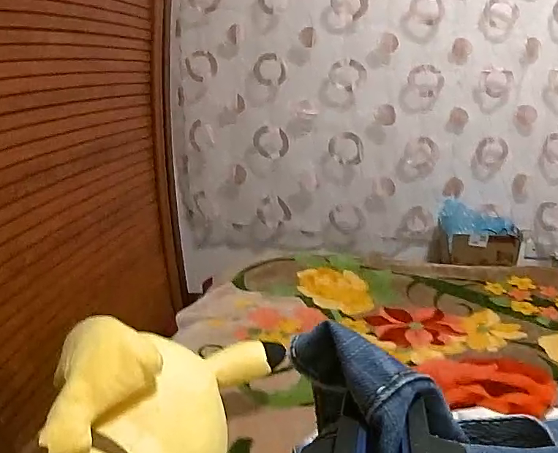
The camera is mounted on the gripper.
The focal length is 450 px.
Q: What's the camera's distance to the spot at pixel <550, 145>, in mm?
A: Roughly 1693 millimeters.
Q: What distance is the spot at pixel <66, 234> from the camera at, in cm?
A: Roughly 69.5 centimeters.
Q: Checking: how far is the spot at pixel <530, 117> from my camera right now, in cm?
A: Roughly 169.2 centimeters.
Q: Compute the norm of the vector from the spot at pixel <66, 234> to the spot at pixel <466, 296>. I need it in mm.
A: Roughly 953 millimeters.
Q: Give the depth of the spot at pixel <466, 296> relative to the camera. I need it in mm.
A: Roughly 1099 millimeters.
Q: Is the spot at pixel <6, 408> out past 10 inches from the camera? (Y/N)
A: Y.
